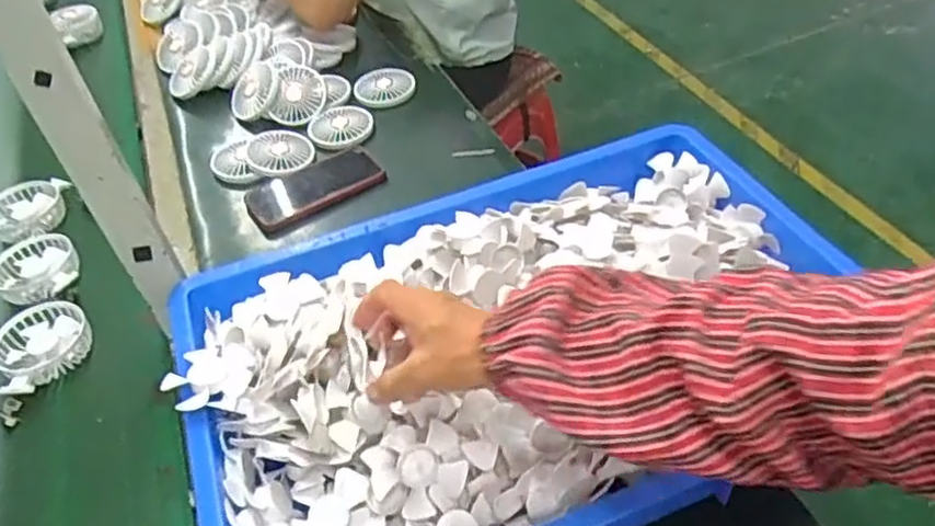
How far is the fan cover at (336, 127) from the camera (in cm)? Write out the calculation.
Edges: (308, 136), (374, 119)
Actual size: about 9.3 cm
Apparent size = sqrt((374 - 308)^2 + (136 - 119)^2) = 68 px
Focal length: about 730 px
Distance from the camera = focal length * actual size / apparent size = 730 * 9.3 / 68 = 99.8 cm
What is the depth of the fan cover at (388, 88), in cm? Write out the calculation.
Edges: (353, 93), (416, 83)
Actual size: about 9.4 cm
Apparent size = sqrt((416 - 353)^2 + (93 - 83)^2) = 64 px
Distance from the camera = focal length * actual size / apparent size = 730 * 9.4 / 64 = 107.2 cm
